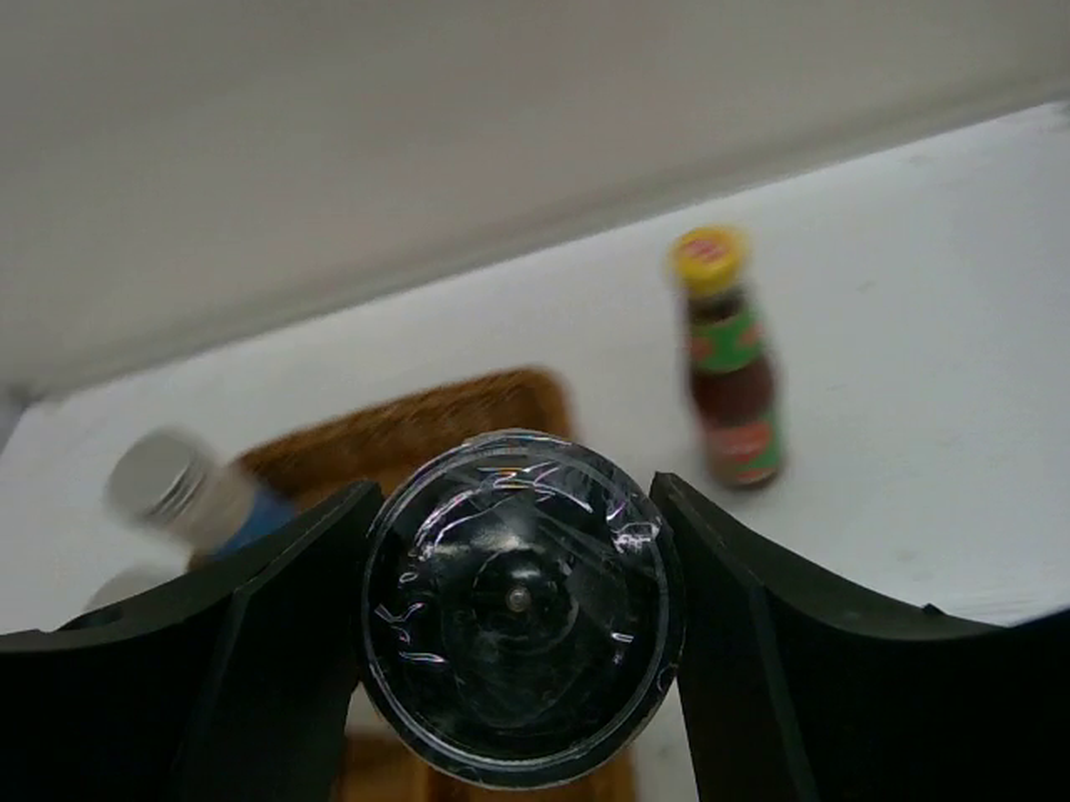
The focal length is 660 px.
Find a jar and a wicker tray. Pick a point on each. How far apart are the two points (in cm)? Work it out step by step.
Jar: at (169, 483), depth ≈ 38.2 cm
Wicker tray: at (380, 443), depth ≈ 48.5 cm
Difference across the image ≈ 10.1 cm
Depth difference = 48.5 - 38.2 = 10.3 cm
Straight-line distance = √(difference across the image² + depth difference²) = √(10.1² + 10.3²) = 14.4 cm
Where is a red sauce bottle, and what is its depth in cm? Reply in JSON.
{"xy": [733, 380], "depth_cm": 33.7}
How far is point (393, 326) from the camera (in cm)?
63.3
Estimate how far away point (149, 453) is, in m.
0.396
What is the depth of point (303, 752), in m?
0.099
